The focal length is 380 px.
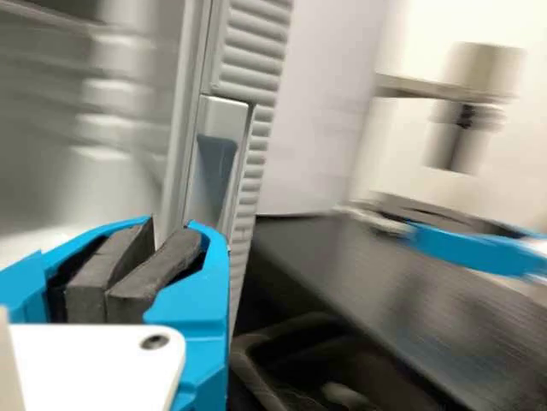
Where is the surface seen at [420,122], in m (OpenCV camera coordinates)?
(0.421, -0.226, 1.093)

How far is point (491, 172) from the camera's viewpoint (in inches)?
41.52

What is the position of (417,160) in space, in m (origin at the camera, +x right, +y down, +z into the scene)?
(0.430, -0.124, 1.134)

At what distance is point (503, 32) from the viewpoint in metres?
0.976

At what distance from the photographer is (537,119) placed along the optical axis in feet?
3.205

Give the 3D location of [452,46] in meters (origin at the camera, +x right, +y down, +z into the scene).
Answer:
(0.476, -0.409, 1.015)

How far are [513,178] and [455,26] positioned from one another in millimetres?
428

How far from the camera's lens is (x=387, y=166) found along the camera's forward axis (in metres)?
1.156

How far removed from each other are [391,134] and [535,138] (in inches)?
13.97

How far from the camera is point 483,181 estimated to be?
1070 millimetres

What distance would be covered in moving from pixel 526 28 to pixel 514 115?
211mm

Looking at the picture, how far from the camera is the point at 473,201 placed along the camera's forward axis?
1.086 m

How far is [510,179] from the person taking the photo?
103.2cm

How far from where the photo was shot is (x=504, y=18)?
972 millimetres

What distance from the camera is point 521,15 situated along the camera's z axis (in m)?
0.958
